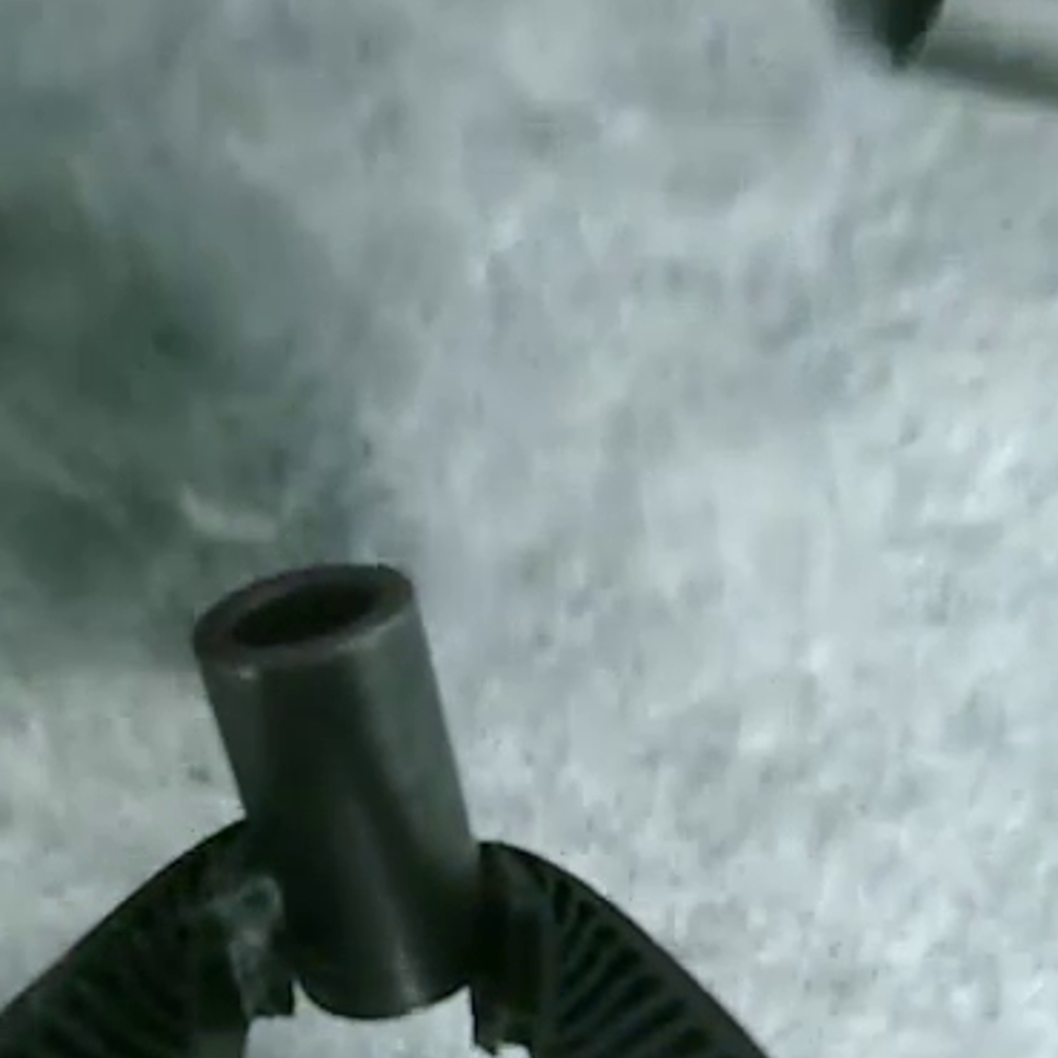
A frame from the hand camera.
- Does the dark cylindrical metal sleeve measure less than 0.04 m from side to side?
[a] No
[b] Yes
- [b]
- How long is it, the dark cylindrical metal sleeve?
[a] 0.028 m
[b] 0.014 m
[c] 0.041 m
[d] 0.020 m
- [c]
